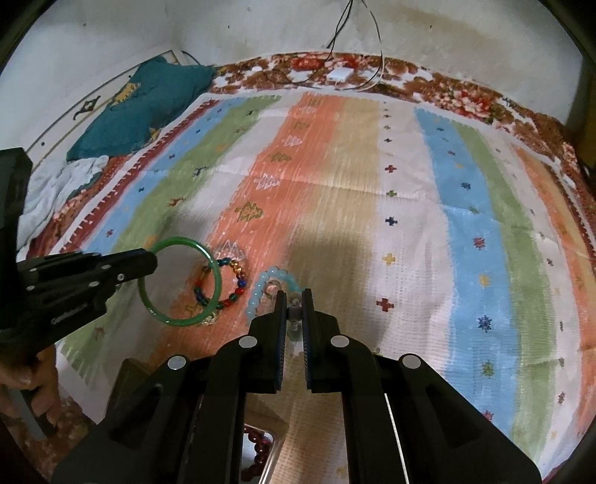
Q1. Which has the larger distance to the camera, point [267, 215] or point [172, 90]?
A1. point [172, 90]

Q2. Which is farther out, point [278, 331] or point [215, 115]?
A2. point [215, 115]

Q3. Please tell me the depth of point [452, 163] as seen from the camera. Roughly is fine.
A3. 35 cm

Q4. How far back from the lens is point [143, 173]? Roughly is fine.
A4. 42 cm

Q5. What depth does the camera see point [354, 346] at? Roughly is fine.
A5. 7 cm

